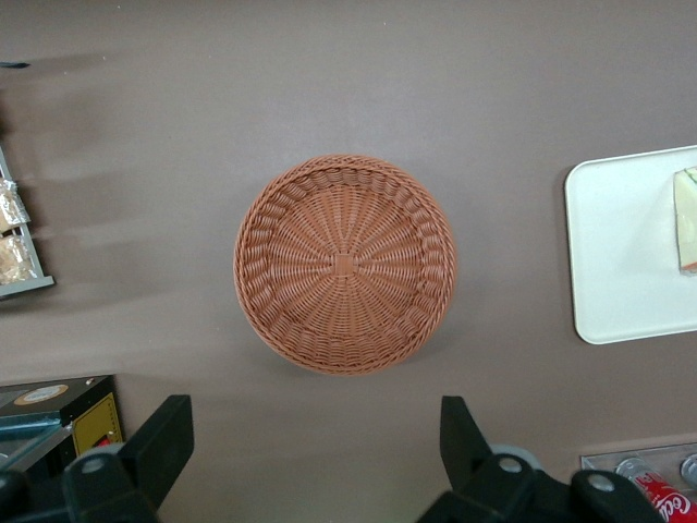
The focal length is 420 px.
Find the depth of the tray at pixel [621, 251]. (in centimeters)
~60.8 centimeters
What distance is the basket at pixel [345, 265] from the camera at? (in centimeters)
~60.1 centimeters
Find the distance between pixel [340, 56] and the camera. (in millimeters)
~577 millimeters
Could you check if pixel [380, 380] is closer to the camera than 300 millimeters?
no
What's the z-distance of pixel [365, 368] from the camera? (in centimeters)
~57.5 centimeters
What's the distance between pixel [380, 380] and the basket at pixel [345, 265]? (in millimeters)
~184 millimeters
